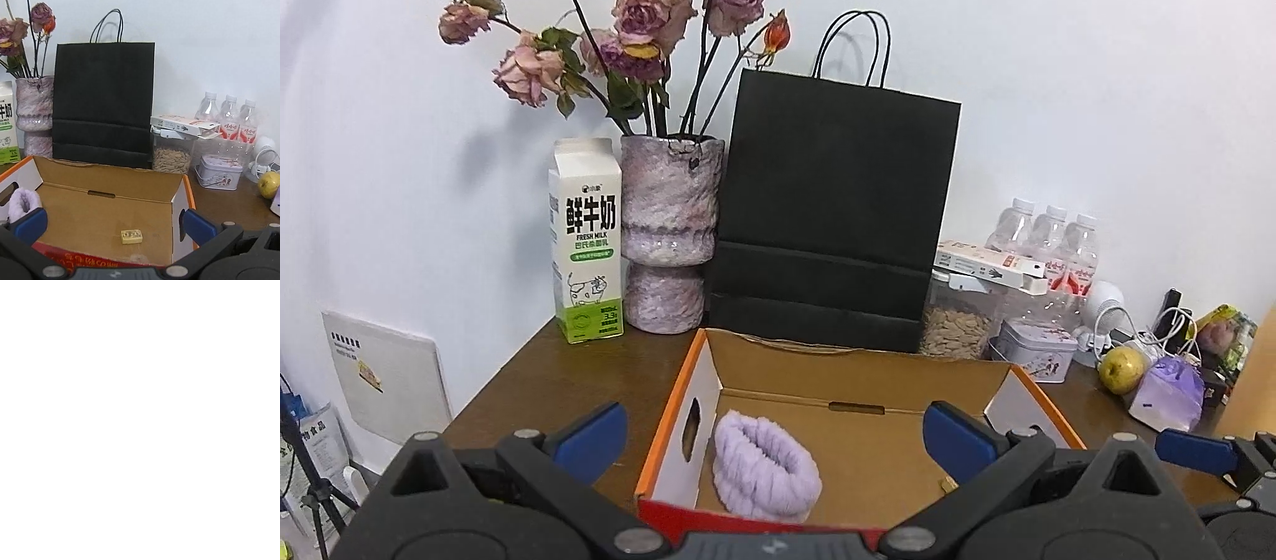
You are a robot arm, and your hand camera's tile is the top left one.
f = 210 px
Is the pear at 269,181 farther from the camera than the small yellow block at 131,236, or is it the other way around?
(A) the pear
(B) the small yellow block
(A) the pear
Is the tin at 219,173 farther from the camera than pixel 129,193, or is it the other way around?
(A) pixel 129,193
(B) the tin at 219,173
(B) the tin at 219,173
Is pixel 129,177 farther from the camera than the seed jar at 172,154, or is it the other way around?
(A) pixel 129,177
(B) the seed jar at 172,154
(B) the seed jar at 172,154
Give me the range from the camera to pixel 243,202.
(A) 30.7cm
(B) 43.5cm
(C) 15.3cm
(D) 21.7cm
(B) 43.5cm
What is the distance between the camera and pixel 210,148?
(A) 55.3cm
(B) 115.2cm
(A) 55.3cm
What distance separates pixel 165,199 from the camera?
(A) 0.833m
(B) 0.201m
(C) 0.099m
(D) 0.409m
(D) 0.409m
